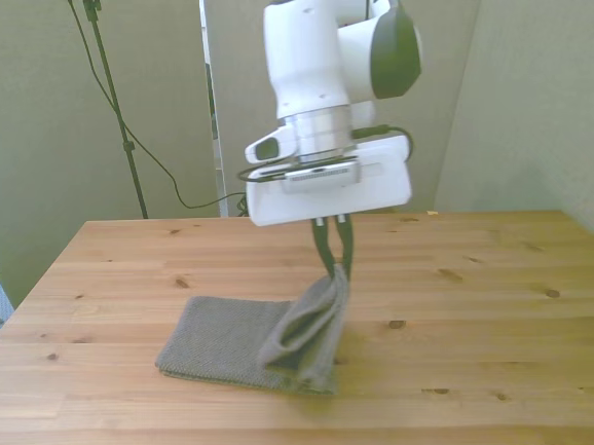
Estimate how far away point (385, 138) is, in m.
0.484
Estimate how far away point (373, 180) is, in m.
0.486
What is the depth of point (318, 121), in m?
0.454
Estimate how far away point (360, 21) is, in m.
0.639
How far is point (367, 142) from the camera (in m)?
0.488
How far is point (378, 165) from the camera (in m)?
0.483
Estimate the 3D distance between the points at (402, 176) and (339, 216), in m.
0.088
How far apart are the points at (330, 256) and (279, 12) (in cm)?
28.9
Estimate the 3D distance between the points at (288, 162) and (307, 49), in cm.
12.4
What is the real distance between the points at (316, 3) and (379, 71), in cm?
11.3
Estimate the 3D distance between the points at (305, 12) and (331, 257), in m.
0.283
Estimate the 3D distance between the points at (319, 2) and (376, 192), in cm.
21.8
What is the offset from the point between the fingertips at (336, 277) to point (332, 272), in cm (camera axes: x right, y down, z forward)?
-0.8, -0.8, -1.3
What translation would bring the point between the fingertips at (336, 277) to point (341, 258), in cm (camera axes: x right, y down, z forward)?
0.3, -2.7, -2.0
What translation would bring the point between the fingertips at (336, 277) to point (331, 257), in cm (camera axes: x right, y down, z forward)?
-1.0, -2.8, -1.8
